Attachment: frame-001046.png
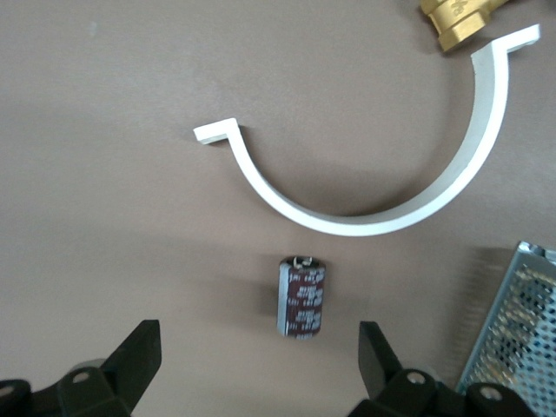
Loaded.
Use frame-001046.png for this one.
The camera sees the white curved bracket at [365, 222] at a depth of 209 mm.
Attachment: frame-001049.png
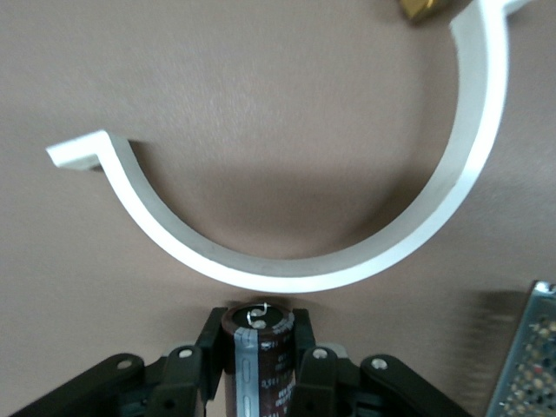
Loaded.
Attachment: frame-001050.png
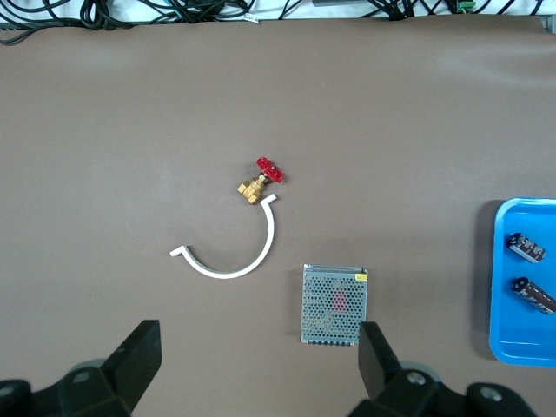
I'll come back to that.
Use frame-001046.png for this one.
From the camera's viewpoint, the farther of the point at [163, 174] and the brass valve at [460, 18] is the point at [163, 174].
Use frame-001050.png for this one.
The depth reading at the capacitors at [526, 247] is 519 mm.
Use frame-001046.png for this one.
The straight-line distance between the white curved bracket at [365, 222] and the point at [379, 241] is 28 mm.
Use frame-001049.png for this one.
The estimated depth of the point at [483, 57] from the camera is 126 mm.
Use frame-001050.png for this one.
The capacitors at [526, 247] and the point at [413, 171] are 206 mm apart.
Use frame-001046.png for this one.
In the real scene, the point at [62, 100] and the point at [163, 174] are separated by 83 mm, point to point.
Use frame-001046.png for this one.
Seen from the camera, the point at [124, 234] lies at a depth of 237 mm.
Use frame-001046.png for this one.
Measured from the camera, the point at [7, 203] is 237 mm away.
